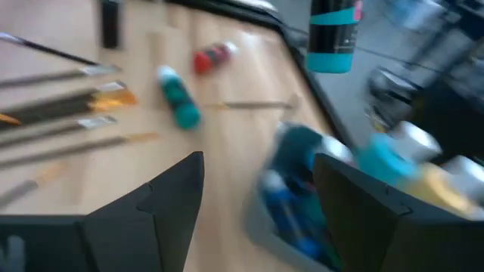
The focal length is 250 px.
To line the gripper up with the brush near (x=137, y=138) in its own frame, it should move 5.4 inches to the left and 2.0 inches down.
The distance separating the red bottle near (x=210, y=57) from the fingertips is 13.7 inches.
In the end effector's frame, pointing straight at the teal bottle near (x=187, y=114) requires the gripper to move down.
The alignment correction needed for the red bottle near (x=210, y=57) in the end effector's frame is 2.4 inches to the left and 1.5 inches up.
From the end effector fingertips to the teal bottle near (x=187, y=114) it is 9.0 inches.
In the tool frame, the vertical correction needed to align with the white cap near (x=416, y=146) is 1.0 inches down.
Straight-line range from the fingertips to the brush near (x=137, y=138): 9.3 inches.
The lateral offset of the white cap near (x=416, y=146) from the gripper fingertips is 5.6 inches to the right.
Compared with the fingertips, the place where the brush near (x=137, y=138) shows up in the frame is higher.
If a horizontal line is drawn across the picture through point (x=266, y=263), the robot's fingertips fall above it.
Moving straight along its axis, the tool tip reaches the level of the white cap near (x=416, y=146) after 3.9 inches.
